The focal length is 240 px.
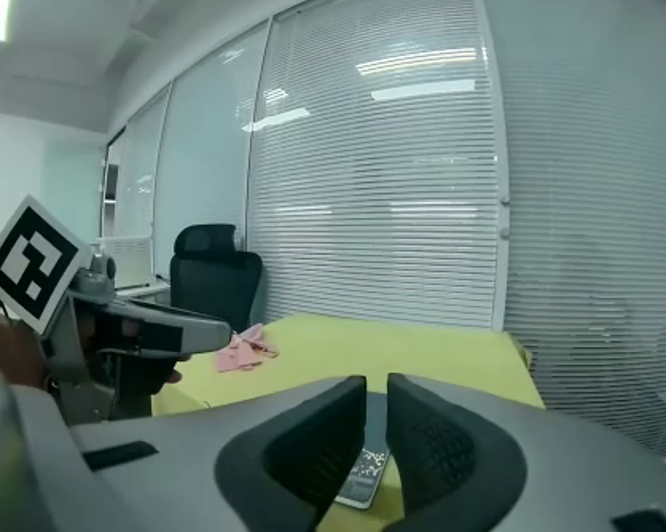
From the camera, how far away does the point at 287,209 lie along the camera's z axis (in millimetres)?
998

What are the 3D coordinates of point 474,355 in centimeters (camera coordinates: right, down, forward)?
(33.7, 22.8, 50.5)

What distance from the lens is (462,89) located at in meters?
0.628

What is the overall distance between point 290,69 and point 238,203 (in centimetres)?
69.5

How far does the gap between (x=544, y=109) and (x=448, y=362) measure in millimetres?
861

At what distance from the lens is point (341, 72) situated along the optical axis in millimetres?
845

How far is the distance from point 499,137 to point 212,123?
4.786ft

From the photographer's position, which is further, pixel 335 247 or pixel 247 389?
pixel 335 247

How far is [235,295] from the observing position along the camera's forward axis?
1.041m

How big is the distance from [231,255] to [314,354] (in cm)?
66.0

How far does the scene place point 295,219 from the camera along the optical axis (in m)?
0.981

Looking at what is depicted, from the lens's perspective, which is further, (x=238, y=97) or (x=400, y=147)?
(x=238, y=97)

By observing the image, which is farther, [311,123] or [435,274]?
[311,123]

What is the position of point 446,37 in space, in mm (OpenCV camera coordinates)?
(389, -881, 625)

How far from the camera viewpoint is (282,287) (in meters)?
1.036

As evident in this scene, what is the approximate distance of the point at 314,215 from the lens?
0.935m

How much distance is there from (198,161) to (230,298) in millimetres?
862

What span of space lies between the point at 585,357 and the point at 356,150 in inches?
43.76

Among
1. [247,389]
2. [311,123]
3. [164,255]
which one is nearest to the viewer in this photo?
[247,389]

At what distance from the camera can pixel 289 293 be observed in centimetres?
102.2

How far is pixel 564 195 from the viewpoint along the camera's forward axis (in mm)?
515

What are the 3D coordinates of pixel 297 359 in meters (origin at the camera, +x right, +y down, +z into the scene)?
(-0.090, 0.224, 0.571)

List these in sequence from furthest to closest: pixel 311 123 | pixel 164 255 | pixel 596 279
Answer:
pixel 164 255 > pixel 311 123 > pixel 596 279
